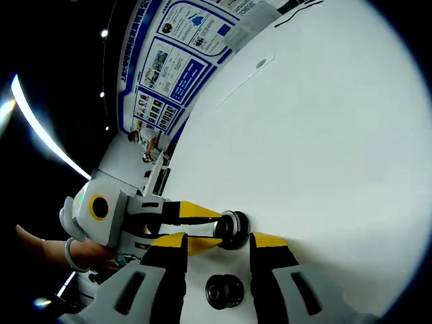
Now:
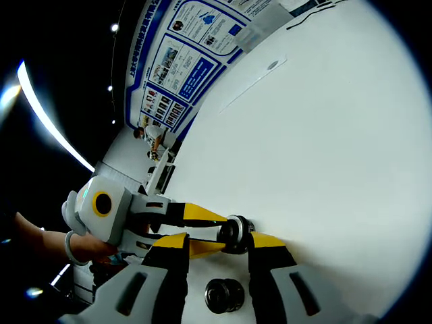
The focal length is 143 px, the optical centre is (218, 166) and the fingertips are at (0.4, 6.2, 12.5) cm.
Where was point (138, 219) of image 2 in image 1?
[134, 219]
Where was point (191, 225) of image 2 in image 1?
[187, 223]
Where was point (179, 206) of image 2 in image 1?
[175, 205]
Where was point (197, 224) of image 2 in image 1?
[193, 221]
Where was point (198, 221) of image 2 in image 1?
[194, 218]
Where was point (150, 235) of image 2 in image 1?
[147, 235]
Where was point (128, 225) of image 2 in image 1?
[125, 226]
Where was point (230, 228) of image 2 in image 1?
[225, 223]
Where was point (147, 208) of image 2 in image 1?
[143, 209]
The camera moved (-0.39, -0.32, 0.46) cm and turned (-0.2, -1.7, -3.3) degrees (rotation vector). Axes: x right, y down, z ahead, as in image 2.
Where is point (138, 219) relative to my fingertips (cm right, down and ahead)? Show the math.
Match in image 1: (134, 219)
Lens distortion: too large to triangulate
Depth by eye ~ 14.4 cm
Right of the camera ~ -9.7 cm
Down from the camera ~ 6.3 cm
From the fingertips = (right, down, depth) - fingertips = (-9.7, 6.3, 14.4) - (0.4, 6.2, 12.5) = (-10.1, 0.1, 1.9) cm
Would closing now pinch that exact spot? no
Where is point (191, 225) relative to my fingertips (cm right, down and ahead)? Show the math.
Match in image 1: (187, 223)
Lens distortion: small
With the camera's turn undone = (187, 223) rotated by (0.2, 1.7, 3.3) degrees = (188, 220)
Shift in y = 220 - 225 = -5 px, too small to triangulate
Depth by eye ~ 14.6 cm
Right of the camera ~ -3.0 cm
Down from the camera ~ 6.5 cm
From the fingertips = (right, down, depth) - fingertips = (-3.0, 6.5, 14.6) - (0.4, 6.2, 12.5) = (-3.4, 0.3, 2.1) cm
Would closing now pinch that exact spot? no
